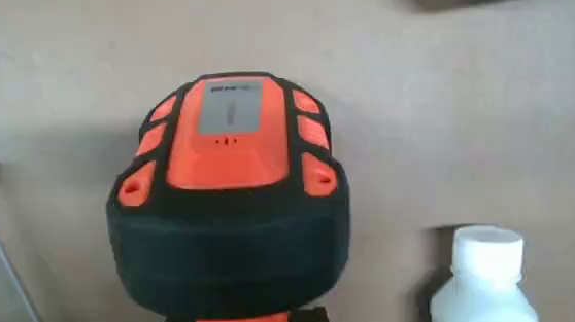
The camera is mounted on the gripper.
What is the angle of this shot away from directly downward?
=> 6 degrees
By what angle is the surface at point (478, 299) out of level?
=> 35 degrees
